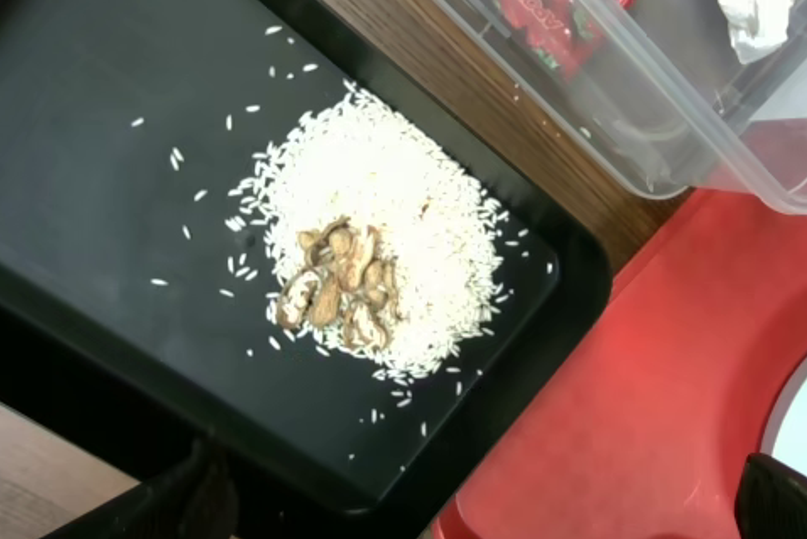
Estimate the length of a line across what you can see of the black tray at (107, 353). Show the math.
True size: about 18.7 cm
Edge pixels: (100, 455), (344, 26)
Size in the image = sqrt((344 - 100)^2 + (455 - 26)^2) = 494 px
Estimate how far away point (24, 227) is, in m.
0.221
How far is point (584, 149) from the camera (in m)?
0.255
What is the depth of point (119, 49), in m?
0.216
